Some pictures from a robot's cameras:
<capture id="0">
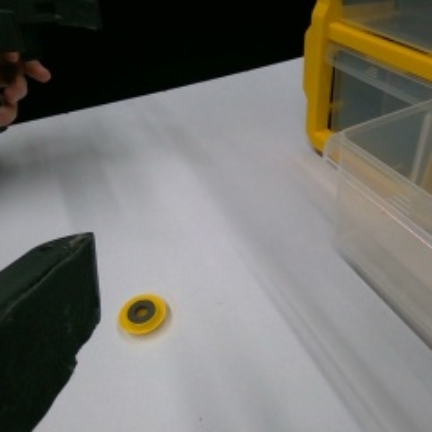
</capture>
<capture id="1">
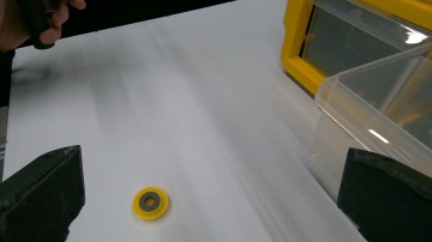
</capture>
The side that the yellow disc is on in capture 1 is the left.
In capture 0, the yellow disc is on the left.
